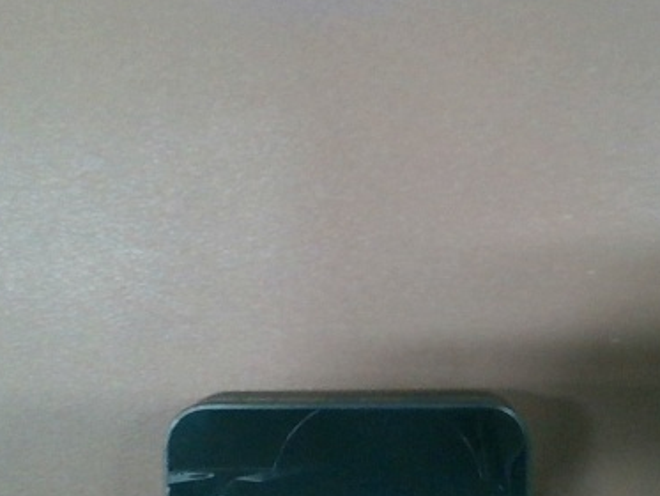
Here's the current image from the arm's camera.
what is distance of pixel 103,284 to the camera 16 cm or so.
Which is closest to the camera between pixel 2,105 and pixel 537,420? Looks like pixel 537,420.
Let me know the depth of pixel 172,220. Depth: 16 cm.
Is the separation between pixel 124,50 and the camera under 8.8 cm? no
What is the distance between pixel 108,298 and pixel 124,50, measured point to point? Around 6 cm.
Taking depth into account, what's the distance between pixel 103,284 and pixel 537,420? Best guess: 10 cm.
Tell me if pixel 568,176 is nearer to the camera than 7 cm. no
